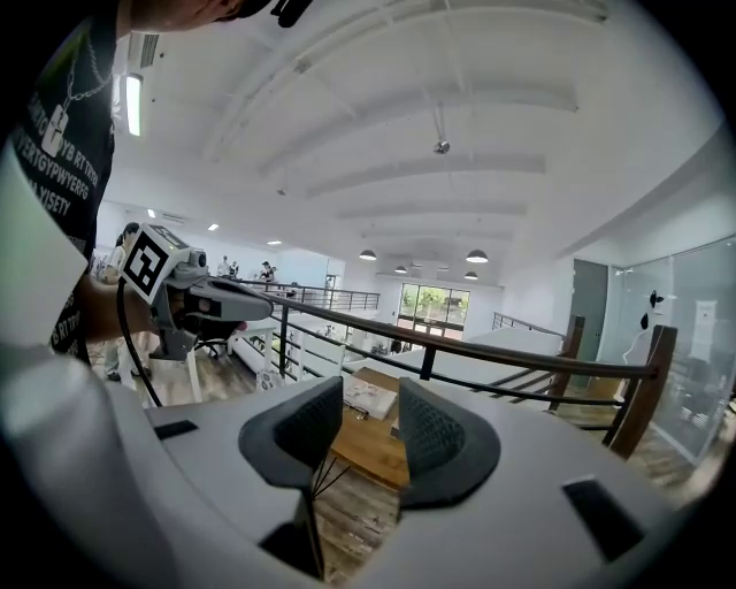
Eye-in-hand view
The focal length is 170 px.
**How much distance lies between point column 244, row 382 and the table located at column 368, row 454, point to point? A rough figure will do. Reply in plain English.**
Approximately 2.0 m.

**Depth-wise, which is further back, point column 498, row 369 or point column 418, row 337? Reply in plain English.**
The farther one is point column 498, row 369.

**I need to know which is nearer the camera, point column 392, row 404 or the table located at column 368, row 454. Reply in plain English.**
It's the table located at column 368, row 454.

**I want to know how far point column 392, row 404 is from point column 338, row 200. A rough figure will do. Reply in plain English.**
It's about 5.4 m.

**In this picture, how far from the camera is point column 328, row 212? A rough figure will do. Reply in plain English.**
Close to 5.7 m.

